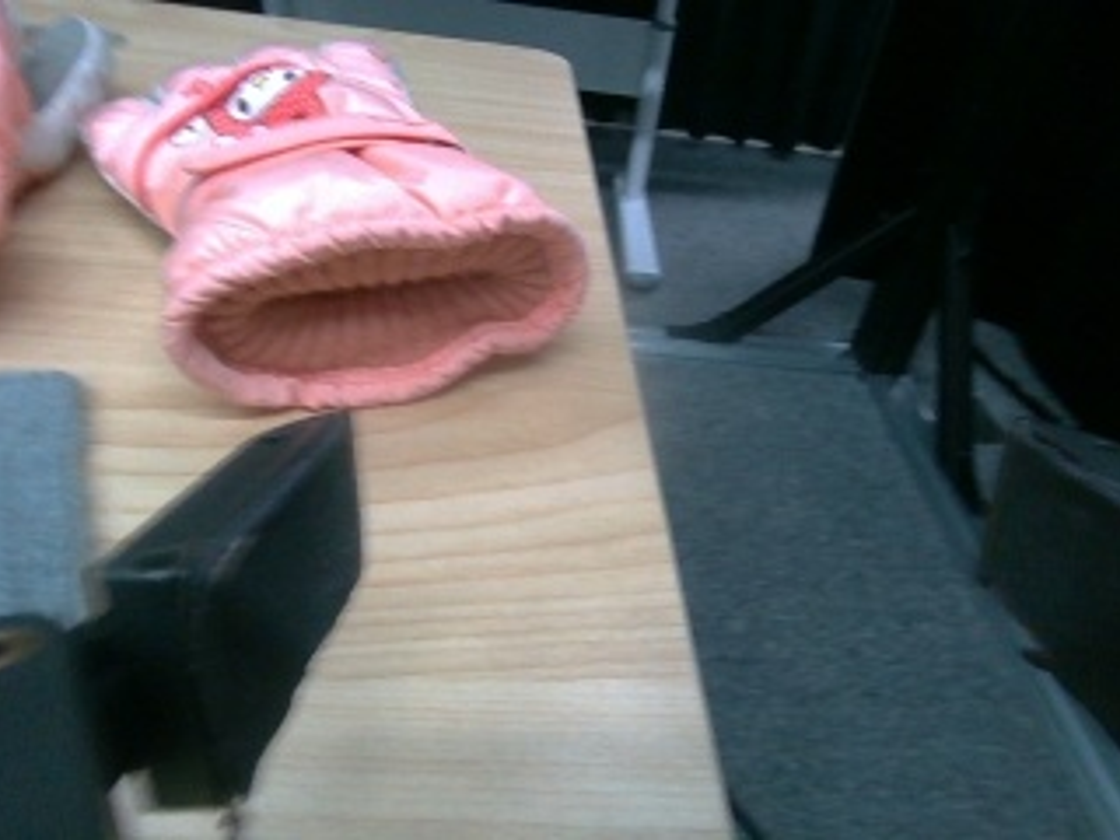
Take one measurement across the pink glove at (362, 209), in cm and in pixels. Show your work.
True span ≈ 7.4 cm
Opposite edges: (169, 286), (482, 163)
Span in pixels = √((482 - 169)² + (286 - 163)²) = 336 px
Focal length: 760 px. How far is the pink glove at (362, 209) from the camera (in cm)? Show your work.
Distance from the camera = focal length × true span / span in pixels = 760 × 7.4 / 336 = 16.7 cm
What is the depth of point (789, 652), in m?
0.863
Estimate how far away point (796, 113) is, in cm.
210.1
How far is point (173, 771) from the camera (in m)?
0.063
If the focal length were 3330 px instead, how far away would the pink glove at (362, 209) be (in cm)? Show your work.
Distance from the camera = focal length × true span / span in pixels = 3330 × 7.4 / 336 = 73.3 cm
